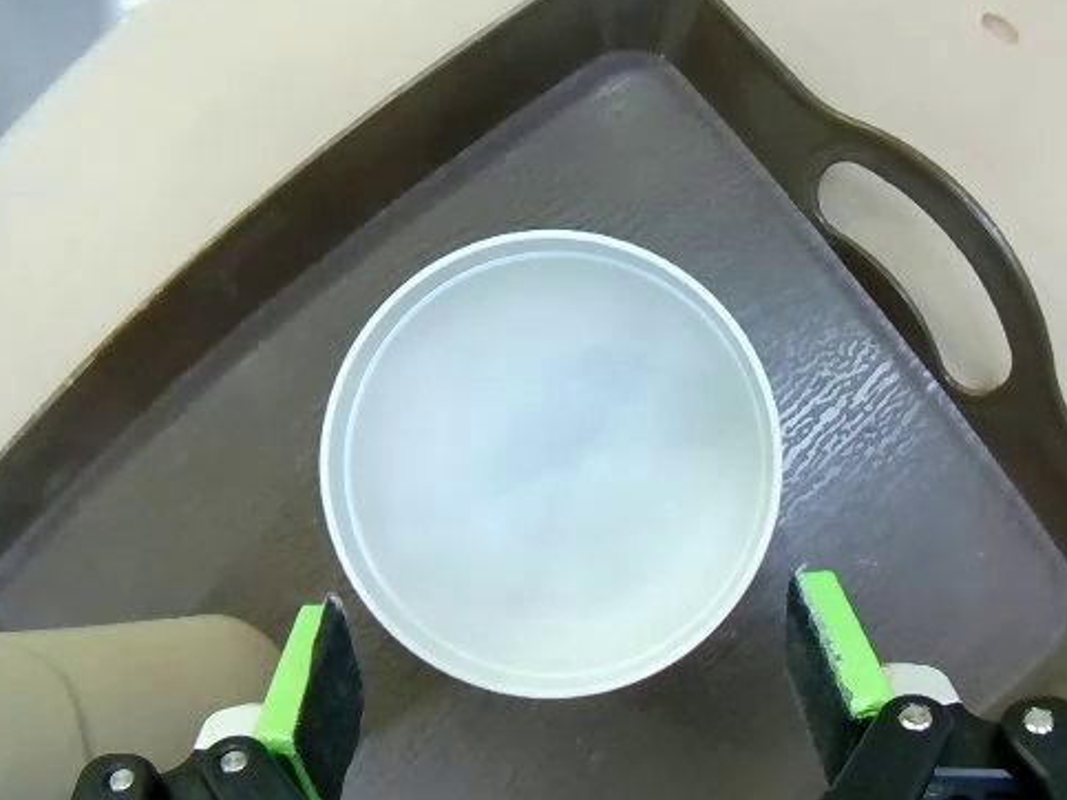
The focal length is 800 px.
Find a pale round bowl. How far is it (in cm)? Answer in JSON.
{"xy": [548, 460], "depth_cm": 23.4}
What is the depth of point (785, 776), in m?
0.227
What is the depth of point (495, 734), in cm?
23.4
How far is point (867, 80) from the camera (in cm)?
26.1
